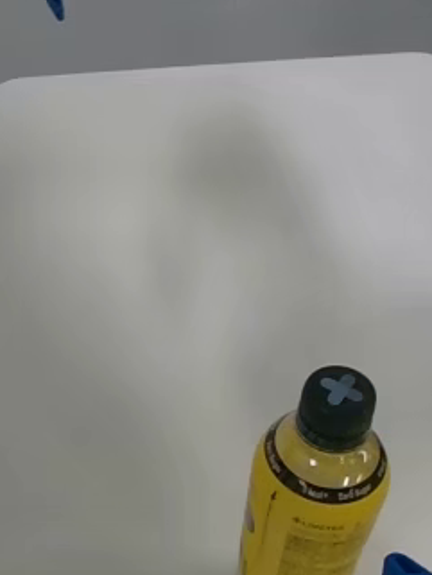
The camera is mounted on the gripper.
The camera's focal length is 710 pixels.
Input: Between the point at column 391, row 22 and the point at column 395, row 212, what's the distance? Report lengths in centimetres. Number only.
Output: 129.3
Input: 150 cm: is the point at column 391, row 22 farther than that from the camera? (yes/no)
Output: yes
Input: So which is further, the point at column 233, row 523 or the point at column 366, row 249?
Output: point at column 366, row 249
